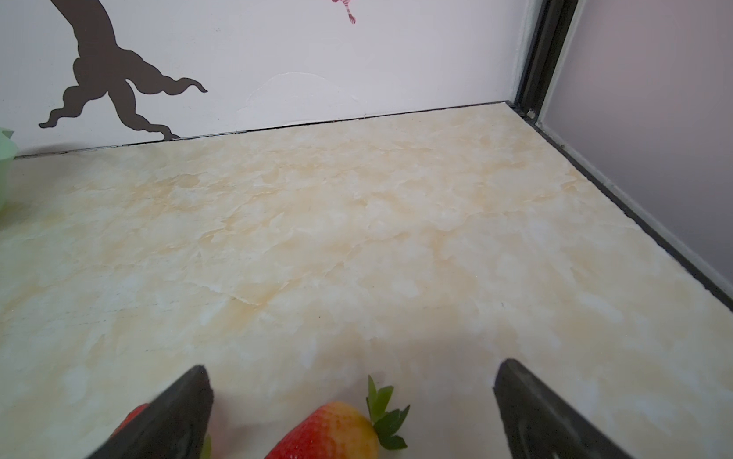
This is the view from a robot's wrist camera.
How much distance separates the camera from the surface at 598,364, in centimetres? Answer in JSON.
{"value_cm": 18.8}
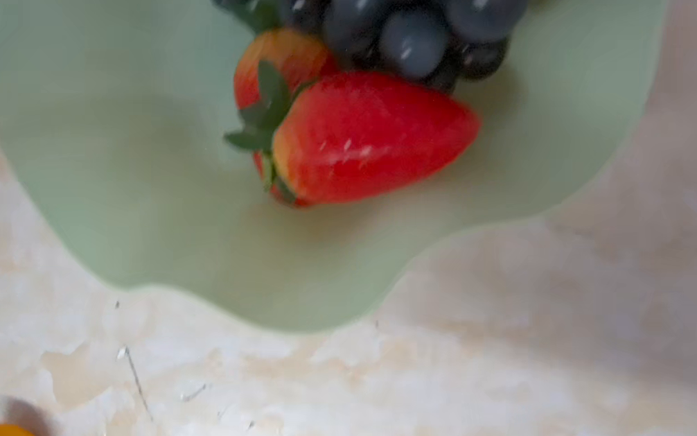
How much distance separates the camera from the surface at 86,117, in centimetres? Answer in JSON.
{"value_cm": 17.3}
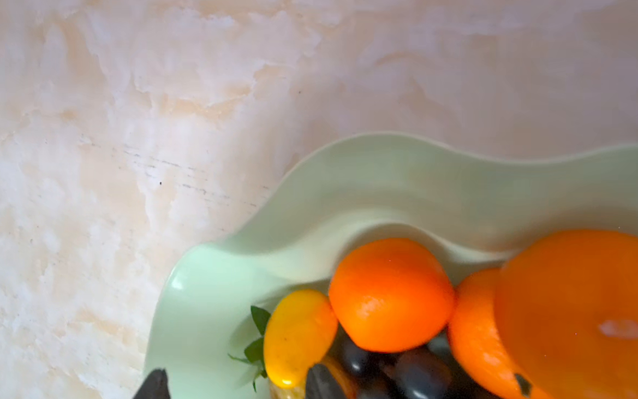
How much distance separates the camera from the surface at 534,232, in centimetres? Answer in JSON.
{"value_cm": 11.9}
